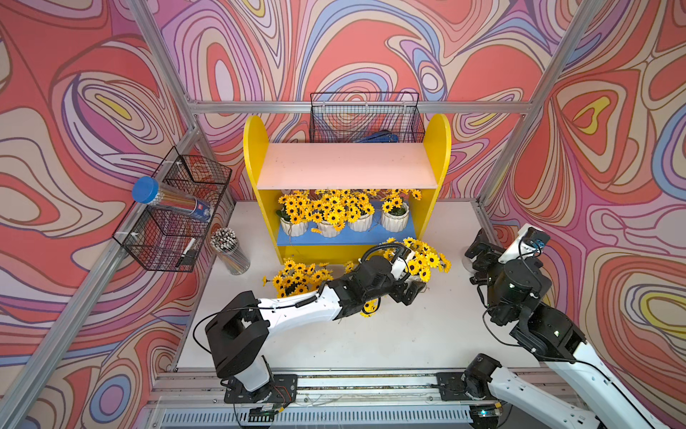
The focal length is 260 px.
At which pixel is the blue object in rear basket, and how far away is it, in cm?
(384, 136), 90.4 cm
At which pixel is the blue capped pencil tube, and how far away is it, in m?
(147, 190), 0.634 m
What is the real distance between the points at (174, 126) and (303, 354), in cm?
84.8
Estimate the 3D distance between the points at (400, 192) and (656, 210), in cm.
56.5
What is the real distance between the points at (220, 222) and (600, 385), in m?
1.25
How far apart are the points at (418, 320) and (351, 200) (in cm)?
46.1
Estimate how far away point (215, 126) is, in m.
0.97
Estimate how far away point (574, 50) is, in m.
0.77
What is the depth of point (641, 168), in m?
0.59
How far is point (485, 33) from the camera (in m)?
0.78
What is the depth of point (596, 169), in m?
0.69
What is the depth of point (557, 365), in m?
0.43
